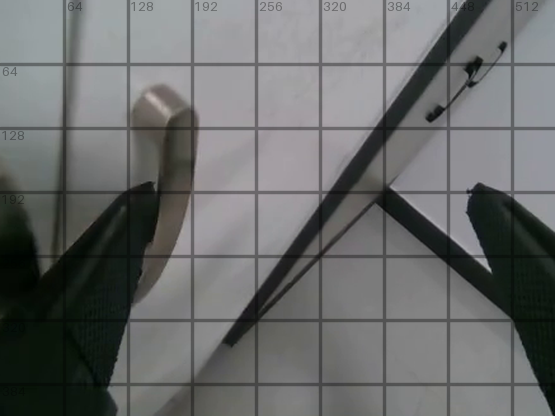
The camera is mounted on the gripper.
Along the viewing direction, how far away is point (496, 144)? 100.4 centimeters
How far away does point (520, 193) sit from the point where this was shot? 101.7 centimeters
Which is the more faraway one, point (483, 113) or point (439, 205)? point (439, 205)
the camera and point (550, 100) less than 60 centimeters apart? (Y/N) N
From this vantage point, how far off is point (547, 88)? 90.4 centimeters
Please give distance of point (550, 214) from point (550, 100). 28.0 centimeters
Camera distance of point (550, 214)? 100.5 centimeters
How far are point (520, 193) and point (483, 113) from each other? 22.0 centimeters
